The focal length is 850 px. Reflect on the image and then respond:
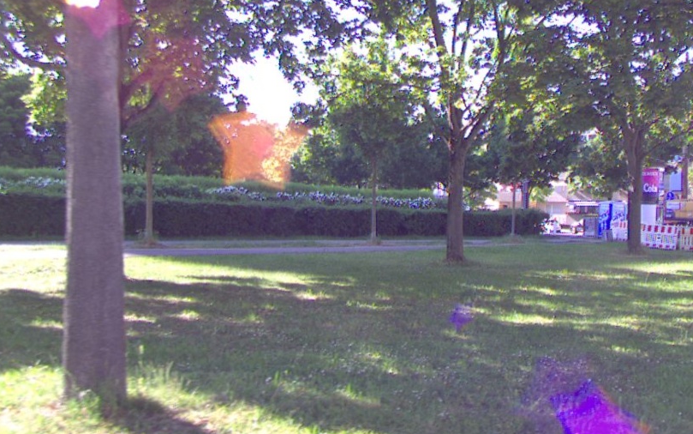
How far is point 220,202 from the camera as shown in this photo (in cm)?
3099

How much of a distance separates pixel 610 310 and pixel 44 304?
25.7 feet

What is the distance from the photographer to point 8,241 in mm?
23617

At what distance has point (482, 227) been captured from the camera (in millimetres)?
44392

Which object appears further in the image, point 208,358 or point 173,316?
point 173,316

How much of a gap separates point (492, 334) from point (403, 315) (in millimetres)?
1893

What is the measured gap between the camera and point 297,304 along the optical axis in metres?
12.1

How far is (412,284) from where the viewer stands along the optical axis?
15.8 meters

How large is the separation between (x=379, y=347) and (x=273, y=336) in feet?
4.09

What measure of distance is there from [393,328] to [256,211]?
23148 millimetres

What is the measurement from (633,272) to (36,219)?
17256mm

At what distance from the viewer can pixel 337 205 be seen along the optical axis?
3582cm

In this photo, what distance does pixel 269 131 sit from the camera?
2077 inches

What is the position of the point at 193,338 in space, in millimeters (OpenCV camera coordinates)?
(-1609, 1221, 8927)

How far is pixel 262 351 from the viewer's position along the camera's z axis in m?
8.23

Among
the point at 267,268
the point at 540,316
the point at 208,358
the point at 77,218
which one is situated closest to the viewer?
the point at 77,218

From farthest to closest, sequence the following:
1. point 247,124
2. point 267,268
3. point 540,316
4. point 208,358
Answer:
1. point 247,124
2. point 267,268
3. point 540,316
4. point 208,358

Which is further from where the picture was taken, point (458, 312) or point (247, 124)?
point (247, 124)

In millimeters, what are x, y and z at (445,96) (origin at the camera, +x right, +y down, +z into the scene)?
(2375, -2759, 20254)

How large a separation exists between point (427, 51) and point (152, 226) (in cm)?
1145

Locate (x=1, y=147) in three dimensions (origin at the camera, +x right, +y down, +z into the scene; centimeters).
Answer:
(-1940, -377, 4804)

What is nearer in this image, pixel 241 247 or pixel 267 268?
pixel 267 268

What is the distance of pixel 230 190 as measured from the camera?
1539 inches
